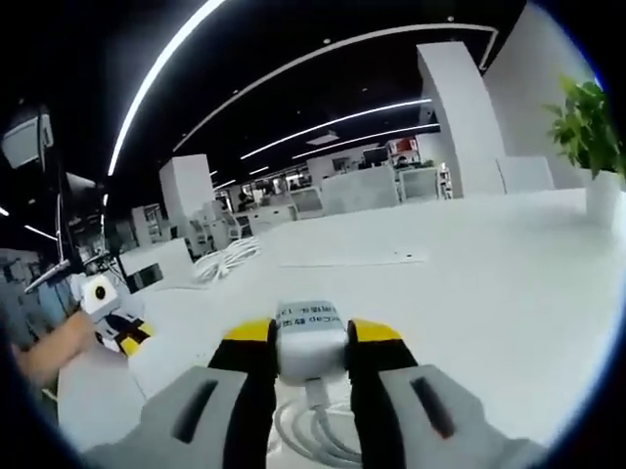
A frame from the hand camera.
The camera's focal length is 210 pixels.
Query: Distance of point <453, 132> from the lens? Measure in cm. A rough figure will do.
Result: The range from the camera to point <453, 132> is 164cm.
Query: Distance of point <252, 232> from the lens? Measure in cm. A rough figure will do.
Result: The range from the camera to point <252, 232> is 298cm.
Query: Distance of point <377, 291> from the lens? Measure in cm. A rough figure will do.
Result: The range from the camera to point <377, 291> is 26cm.
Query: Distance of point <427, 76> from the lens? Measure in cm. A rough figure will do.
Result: The range from the camera to point <427, 76> is 171cm.
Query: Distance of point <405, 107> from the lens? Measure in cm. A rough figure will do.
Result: The range from the camera to point <405, 107> is 358cm.
